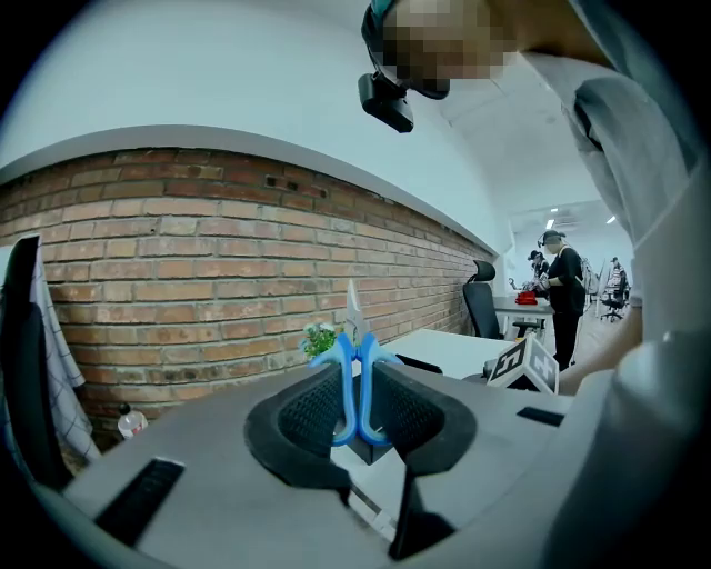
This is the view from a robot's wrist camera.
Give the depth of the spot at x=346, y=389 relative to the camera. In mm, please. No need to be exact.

Roughly 97 millimetres

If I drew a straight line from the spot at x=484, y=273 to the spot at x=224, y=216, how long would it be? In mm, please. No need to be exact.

Roughly 1611 millimetres

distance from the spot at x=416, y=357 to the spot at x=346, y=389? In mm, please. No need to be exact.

Roughly 586 millimetres

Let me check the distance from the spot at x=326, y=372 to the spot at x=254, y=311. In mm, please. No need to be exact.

Roughly 464 millimetres

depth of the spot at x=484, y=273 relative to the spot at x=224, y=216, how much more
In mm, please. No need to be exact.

Roughly 750 millimetres

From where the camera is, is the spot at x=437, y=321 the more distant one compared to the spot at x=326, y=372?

Yes

